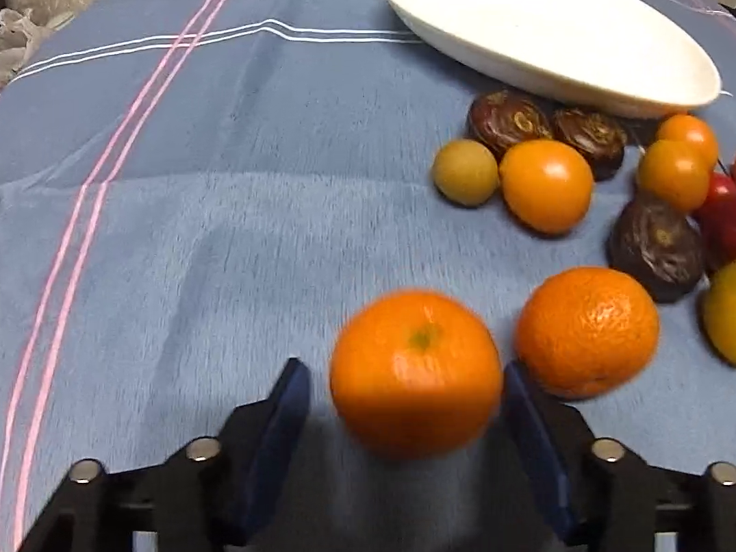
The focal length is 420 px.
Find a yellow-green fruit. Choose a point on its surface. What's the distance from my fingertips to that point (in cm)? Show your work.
Where the fingertips would meet: at (404, 374), depth ~ 13.1 cm
Yellow-green fruit: at (466, 170), depth ~ 15.6 cm
Forward = object depth - fingertip depth = 15.6 - 13.1 = 2.5 cm
Right of the fingertips ~ 2.3 cm
Down from the fingertips ~ -7.0 cm
Straight-line distance = sqrt(forward**2 + right**2 + down**2) = sqrt(2.5**2 + 2.3**2 + (-7.0)**2) = 7.8 cm
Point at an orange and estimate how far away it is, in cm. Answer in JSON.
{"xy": [417, 374], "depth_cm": 9.2}
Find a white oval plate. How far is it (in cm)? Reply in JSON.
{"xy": [542, 28], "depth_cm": 27.3}
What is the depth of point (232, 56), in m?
0.219
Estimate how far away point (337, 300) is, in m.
0.139
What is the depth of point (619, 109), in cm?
19.0
